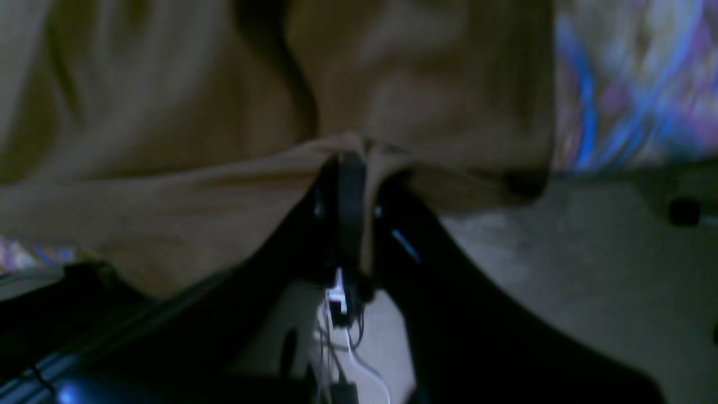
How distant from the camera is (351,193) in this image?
0.09 meters
